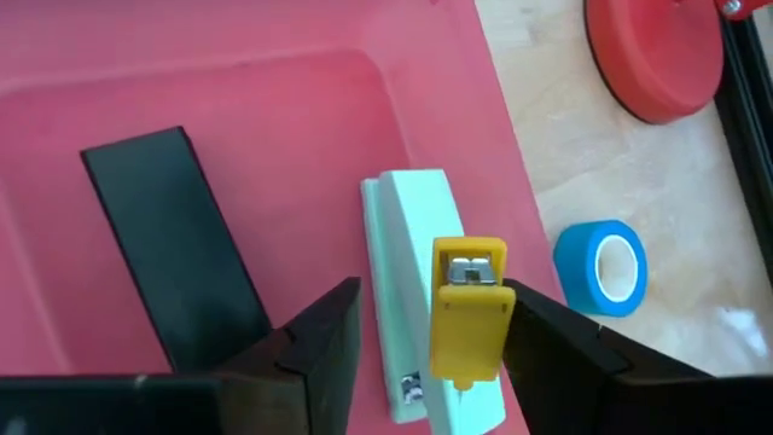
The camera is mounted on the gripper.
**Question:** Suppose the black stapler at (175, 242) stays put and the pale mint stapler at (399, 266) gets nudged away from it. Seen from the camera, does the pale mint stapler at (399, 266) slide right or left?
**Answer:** right

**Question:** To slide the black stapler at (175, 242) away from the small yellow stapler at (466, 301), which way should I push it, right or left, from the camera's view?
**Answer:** left

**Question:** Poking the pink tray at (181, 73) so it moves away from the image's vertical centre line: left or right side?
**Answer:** right

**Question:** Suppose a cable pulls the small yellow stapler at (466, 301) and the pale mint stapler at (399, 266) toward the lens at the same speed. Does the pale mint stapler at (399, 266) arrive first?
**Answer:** no

